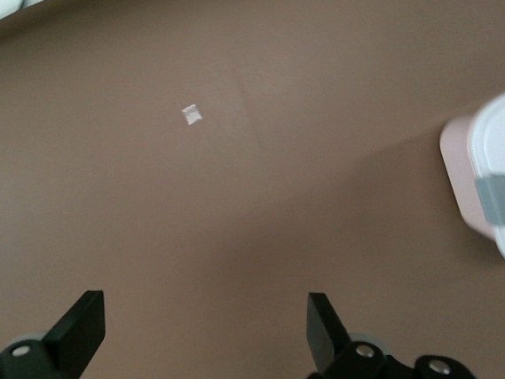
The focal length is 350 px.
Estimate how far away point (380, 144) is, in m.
0.560
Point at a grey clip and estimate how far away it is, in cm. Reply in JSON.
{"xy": [493, 188], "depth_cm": 42.2}
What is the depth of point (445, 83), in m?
0.541
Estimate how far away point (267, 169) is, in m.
0.582
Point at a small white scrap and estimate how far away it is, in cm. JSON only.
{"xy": [192, 113], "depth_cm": 58.3}
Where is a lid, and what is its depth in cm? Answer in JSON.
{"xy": [489, 130], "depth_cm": 41.9}
